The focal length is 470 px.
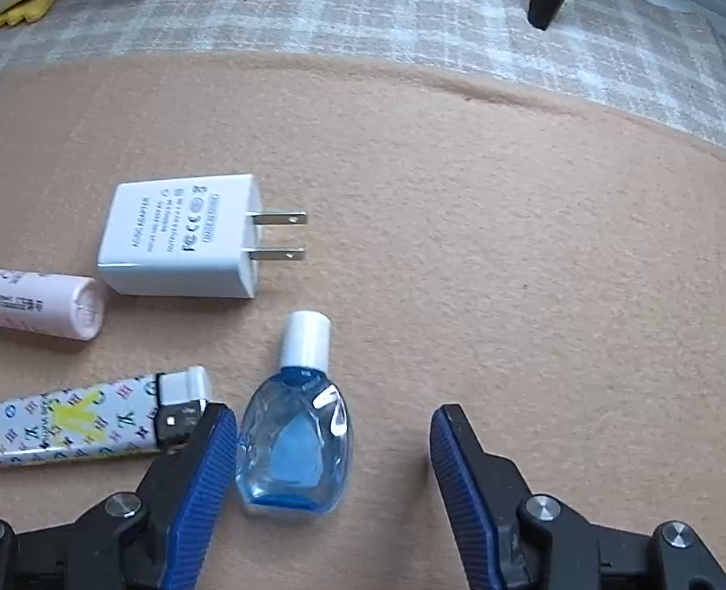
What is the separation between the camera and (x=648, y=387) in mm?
141

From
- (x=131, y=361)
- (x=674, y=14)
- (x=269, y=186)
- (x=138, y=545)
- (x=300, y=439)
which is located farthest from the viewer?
(x=674, y=14)

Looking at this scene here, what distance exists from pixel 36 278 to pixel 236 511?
9.8 centimetres

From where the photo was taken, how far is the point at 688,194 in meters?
0.17

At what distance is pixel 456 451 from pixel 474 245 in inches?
3.21

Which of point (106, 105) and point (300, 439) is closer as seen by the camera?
point (300, 439)

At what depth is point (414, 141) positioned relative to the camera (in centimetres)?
17.6

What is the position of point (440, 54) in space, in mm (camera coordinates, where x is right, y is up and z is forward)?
(37, 111, 198)

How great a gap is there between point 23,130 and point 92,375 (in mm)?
139

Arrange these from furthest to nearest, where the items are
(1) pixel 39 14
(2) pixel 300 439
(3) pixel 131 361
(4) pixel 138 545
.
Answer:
(1) pixel 39 14, (3) pixel 131 361, (2) pixel 300 439, (4) pixel 138 545

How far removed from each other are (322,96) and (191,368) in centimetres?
12.1

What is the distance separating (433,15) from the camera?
0.21 metres

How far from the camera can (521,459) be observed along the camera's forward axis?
0.13 meters

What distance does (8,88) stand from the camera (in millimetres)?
191

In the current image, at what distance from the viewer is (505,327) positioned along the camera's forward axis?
0.486 feet

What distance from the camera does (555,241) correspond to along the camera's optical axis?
0.528 feet

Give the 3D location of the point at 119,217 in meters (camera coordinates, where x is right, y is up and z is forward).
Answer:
(-0.076, 0.025, 0.134)

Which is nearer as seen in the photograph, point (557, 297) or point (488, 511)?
point (488, 511)

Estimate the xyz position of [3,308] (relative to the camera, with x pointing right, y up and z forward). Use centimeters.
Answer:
(-12.0, -0.5, 12.5)

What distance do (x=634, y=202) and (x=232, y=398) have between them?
6.67 inches

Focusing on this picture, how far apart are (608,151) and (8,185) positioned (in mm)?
267

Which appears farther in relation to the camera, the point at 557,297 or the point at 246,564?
the point at 557,297

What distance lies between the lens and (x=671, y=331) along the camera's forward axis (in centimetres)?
14.9
